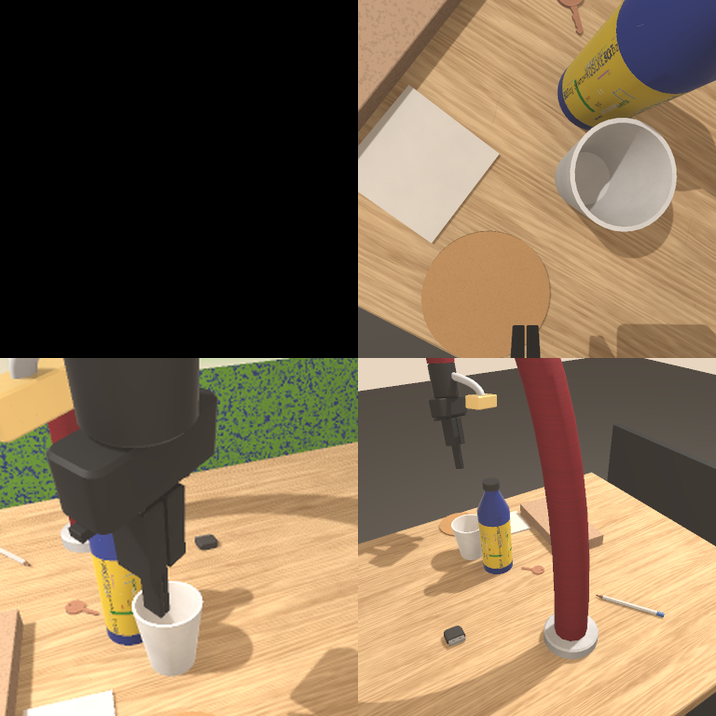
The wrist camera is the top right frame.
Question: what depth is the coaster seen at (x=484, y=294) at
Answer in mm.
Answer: 273 millimeters.

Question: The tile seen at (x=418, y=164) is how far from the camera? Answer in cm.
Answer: 26.6 centimeters.

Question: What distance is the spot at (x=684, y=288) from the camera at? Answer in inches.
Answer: 12.2 inches.

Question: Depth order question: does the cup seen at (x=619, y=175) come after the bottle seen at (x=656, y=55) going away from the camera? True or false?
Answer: True.

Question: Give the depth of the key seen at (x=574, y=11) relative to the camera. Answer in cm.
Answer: 29.5 centimeters.

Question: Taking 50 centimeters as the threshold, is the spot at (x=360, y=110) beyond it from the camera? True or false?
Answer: False.

